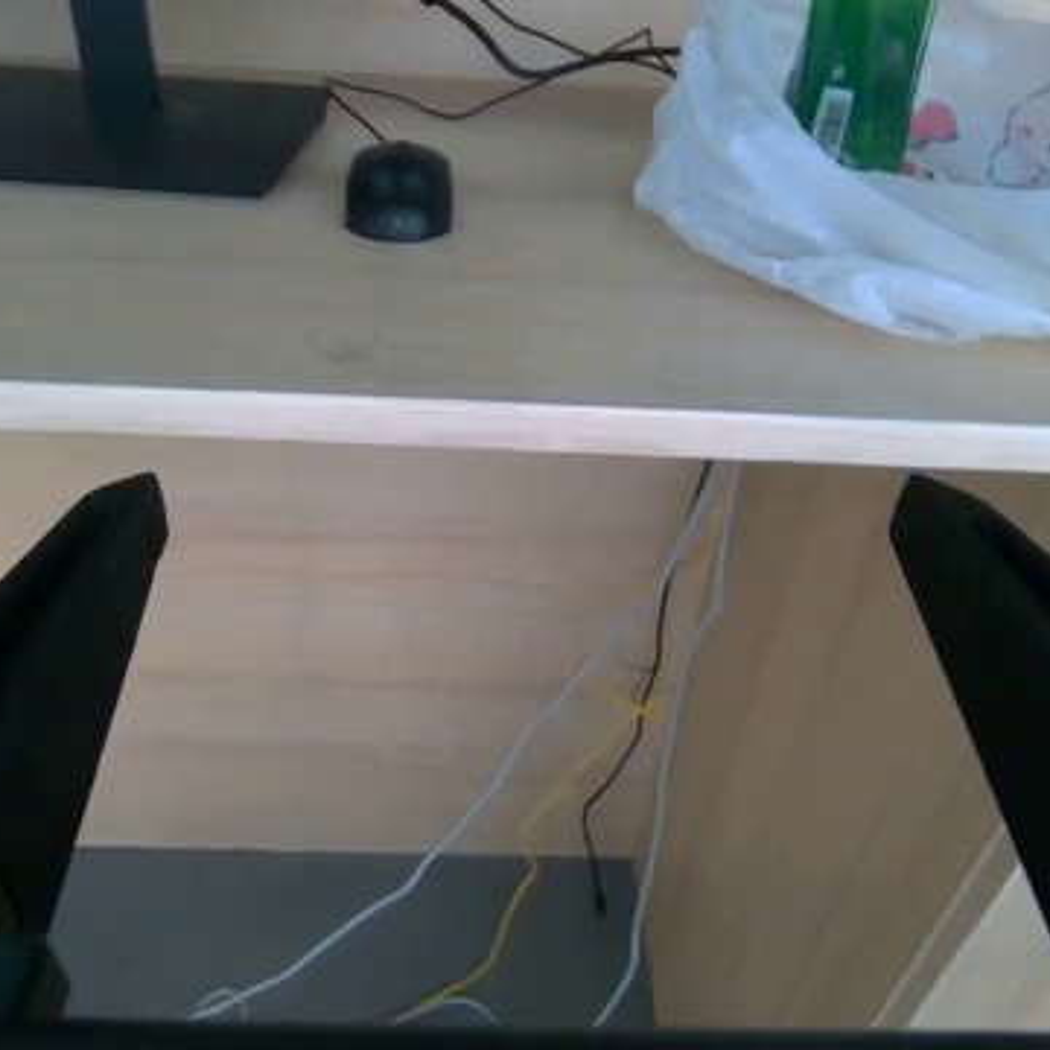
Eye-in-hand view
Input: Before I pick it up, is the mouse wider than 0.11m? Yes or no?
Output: No.
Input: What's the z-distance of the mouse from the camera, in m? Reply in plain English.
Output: I'd estimate 0.424m.
